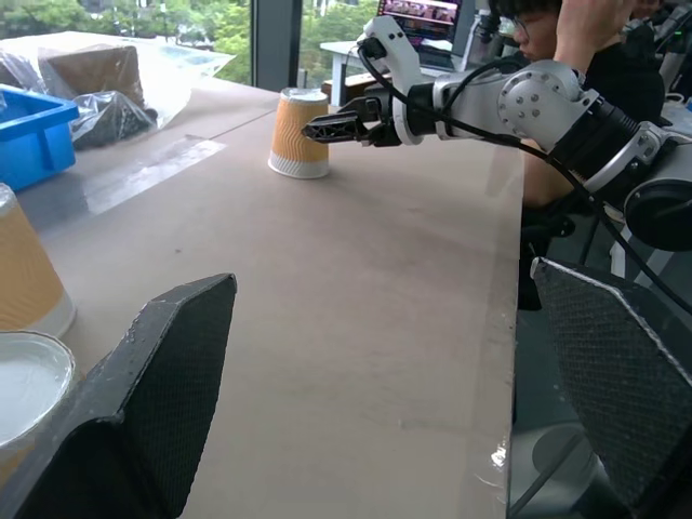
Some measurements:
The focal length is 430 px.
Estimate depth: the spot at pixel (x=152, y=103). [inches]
Approximately 23.3 in
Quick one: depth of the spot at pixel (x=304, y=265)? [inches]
Approximately 13.6 in
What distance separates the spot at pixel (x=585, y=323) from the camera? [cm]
Approximately 7.8 cm
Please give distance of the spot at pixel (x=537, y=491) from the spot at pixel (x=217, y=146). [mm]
Approximately 497 mm
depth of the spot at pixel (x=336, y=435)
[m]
Approximately 0.223 m
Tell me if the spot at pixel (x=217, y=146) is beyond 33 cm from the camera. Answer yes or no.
Yes
